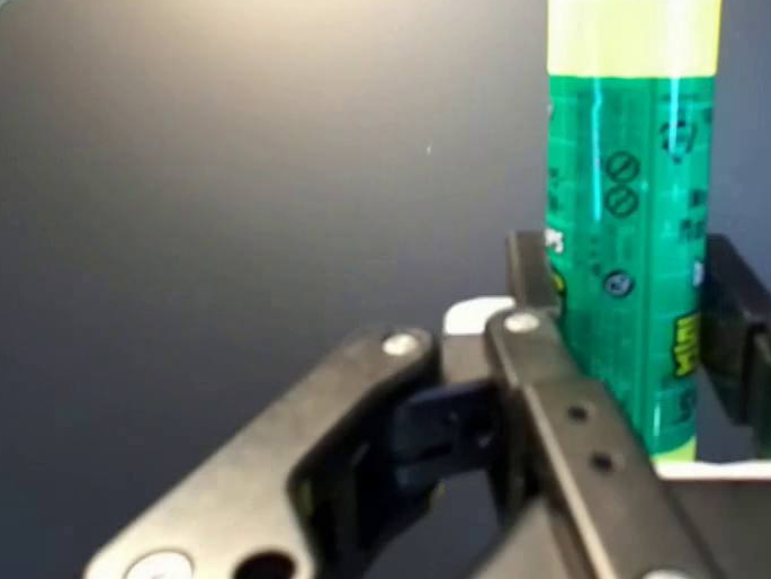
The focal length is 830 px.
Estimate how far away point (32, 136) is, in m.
0.397
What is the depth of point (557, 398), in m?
0.100
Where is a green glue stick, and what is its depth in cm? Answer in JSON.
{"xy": [634, 220], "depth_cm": 14.4}
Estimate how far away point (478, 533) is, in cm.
34.8
